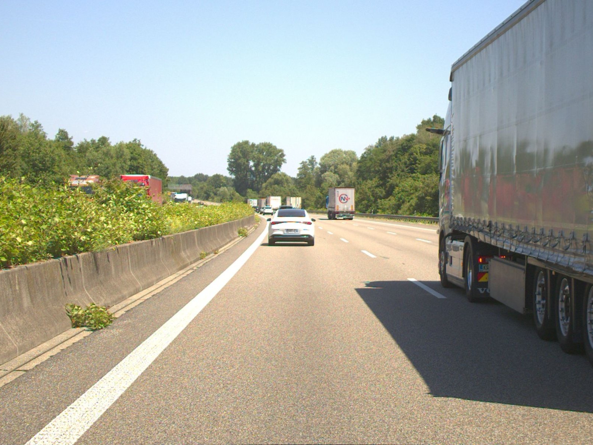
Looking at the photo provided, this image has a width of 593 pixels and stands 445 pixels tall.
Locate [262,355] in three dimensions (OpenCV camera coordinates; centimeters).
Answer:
(-35, 132, 1280)

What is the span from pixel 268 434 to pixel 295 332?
6.77 meters

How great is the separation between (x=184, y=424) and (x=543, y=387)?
3.40m

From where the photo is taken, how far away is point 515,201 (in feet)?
53.9

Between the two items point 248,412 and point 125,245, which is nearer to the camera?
point 248,412

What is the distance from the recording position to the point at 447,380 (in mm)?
11201

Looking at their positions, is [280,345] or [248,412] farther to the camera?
[280,345]

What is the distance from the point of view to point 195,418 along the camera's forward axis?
903cm

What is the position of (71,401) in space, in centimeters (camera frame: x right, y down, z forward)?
(-173, 137, 979)

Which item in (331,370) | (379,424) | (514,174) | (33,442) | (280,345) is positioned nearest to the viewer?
(33,442)

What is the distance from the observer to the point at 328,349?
13.4 metres

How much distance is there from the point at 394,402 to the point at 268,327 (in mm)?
5906

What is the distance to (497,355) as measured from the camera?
12.9 m

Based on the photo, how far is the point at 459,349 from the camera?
13396 mm

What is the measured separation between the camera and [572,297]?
13.4m

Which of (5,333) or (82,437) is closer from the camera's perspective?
(82,437)

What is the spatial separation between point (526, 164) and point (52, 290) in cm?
594

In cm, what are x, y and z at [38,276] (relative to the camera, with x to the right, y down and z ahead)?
(-288, 59, 1421)

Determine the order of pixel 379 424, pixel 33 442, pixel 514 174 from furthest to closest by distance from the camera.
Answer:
pixel 514 174, pixel 379 424, pixel 33 442

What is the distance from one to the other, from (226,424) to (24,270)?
5.31 m

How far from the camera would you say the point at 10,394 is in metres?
10.1

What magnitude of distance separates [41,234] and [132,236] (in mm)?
8353

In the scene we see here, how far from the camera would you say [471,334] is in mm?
15013
